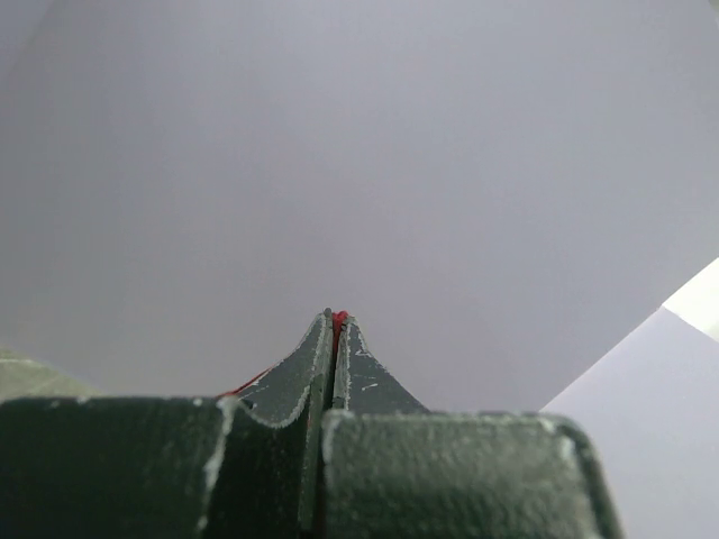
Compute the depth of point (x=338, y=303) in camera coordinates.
around 841 millimetres
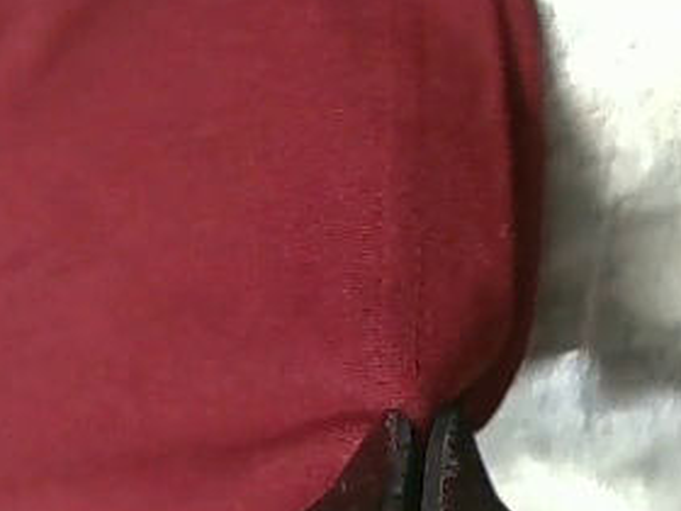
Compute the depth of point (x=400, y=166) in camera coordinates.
around 167 millimetres
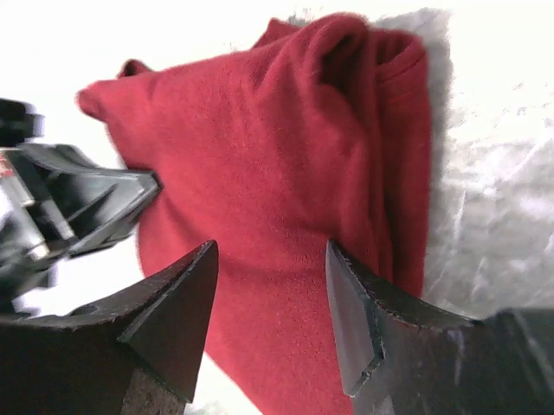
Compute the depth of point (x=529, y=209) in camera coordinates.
around 95 millimetres
